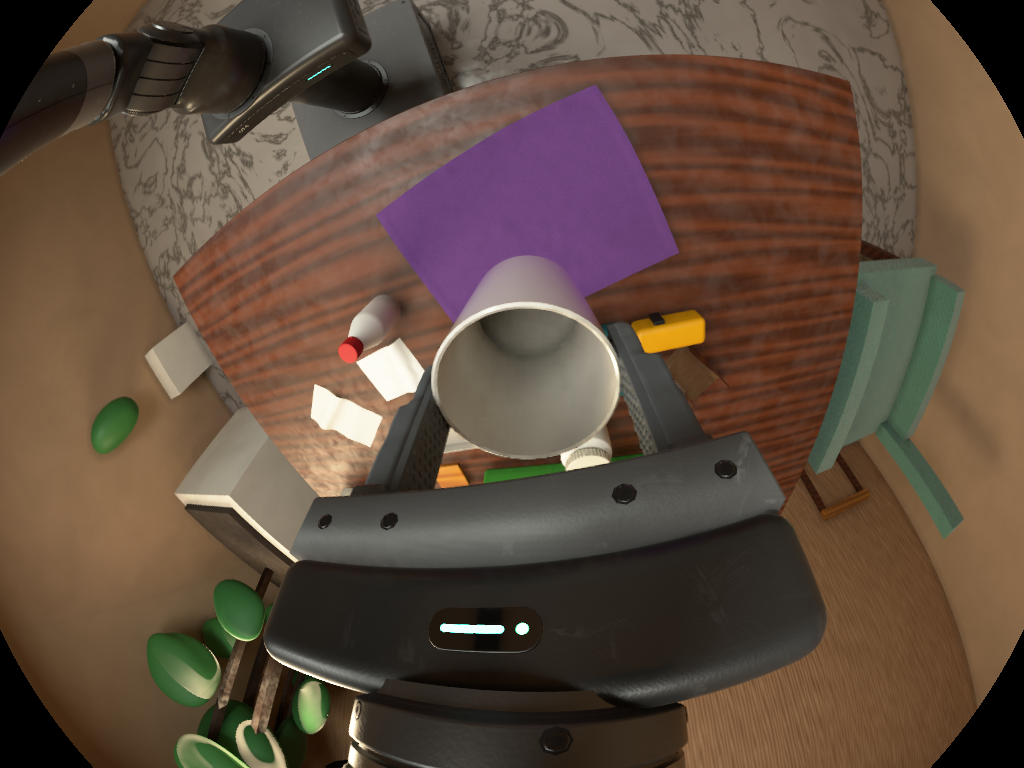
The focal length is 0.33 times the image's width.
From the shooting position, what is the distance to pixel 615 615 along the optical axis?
1.61 inches

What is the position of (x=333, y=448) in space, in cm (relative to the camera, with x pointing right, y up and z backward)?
(-47.1, -17.0, -80.9)

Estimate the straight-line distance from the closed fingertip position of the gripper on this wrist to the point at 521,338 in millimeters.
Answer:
57

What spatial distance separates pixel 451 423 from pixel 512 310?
8.6 cm

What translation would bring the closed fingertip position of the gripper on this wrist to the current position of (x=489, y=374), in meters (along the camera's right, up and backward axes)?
(-0.020, -0.005, -0.032)

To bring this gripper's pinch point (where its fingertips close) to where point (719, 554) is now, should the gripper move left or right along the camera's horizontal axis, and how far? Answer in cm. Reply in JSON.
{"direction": "right", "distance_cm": 2.5}

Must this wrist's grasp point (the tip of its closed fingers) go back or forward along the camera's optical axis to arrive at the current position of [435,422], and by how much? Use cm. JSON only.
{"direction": "back", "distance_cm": 2.2}

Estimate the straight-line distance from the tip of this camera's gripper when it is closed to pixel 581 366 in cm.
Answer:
3.5

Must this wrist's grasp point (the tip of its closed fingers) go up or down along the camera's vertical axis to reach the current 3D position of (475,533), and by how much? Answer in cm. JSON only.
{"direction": "down", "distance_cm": 3.9}

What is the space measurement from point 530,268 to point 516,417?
0.239 feet

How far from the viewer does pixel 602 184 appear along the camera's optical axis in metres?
0.440

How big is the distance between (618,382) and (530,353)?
9.4 centimetres

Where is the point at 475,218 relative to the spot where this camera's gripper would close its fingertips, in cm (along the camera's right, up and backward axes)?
(-6.3, 24.4, -32.8)

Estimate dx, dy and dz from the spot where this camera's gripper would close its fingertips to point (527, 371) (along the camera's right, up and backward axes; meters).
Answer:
(0.002, -0.003, -0.047)

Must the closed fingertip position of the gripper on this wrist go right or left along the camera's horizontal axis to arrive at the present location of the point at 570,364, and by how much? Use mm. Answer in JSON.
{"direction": "right", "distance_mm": 25}

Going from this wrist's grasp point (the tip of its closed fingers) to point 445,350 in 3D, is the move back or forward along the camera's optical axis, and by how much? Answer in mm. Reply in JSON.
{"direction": "back", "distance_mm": 28}

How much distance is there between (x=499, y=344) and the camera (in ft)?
0.692

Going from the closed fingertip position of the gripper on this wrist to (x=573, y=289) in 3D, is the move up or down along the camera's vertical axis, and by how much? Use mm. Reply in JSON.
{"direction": "up", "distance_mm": 32}

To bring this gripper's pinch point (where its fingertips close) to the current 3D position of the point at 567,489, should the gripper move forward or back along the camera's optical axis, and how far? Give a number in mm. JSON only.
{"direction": "back", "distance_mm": 90}

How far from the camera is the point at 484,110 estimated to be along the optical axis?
0.386 m
